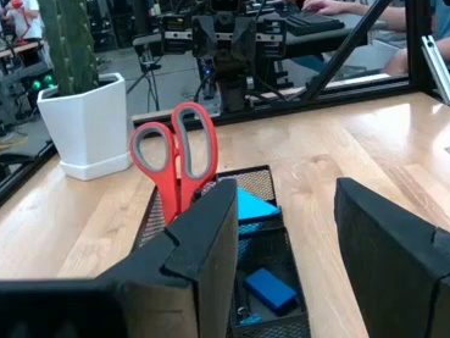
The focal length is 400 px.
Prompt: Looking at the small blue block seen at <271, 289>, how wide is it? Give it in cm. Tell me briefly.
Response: About 2.5 centimetres, judging by the image.

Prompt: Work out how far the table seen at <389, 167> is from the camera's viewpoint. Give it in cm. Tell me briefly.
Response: 51.7 centimetres from the camera.

